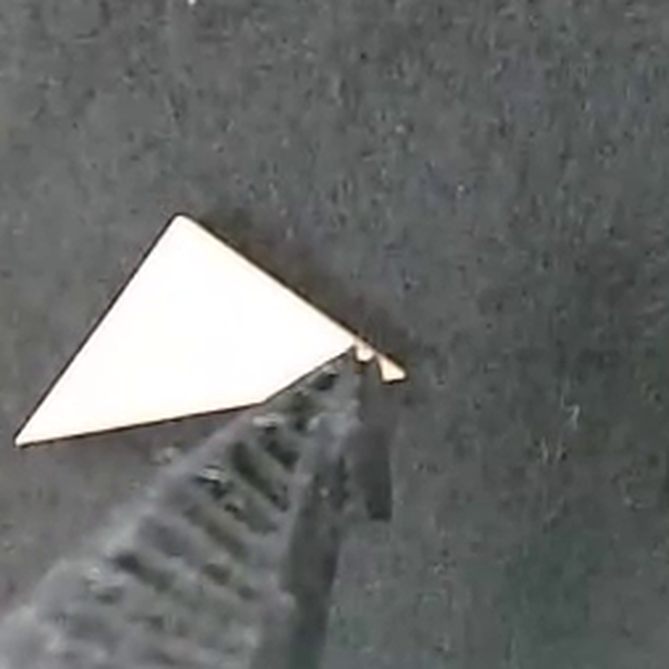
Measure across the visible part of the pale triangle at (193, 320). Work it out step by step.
True size ≈ 2.5 cm
Edges: (175, 220), (210, 412)
Size in pixels = √((210 - 175)² + (412 - 220)²) = 195 px
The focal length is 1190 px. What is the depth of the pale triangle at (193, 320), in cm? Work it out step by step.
Distance from the camera = focal length · true size / size in pixels = 1190 · 2.5 / 195 = 15.3 cm
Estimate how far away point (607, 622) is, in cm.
16.3
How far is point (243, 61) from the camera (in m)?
0.17
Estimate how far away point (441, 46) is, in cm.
16.7
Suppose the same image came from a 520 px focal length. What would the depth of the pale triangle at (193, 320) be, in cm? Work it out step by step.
Distance from the camera = focal length · true size / size in pixels = 520 · 2.5 / 195 = 6.7 cm
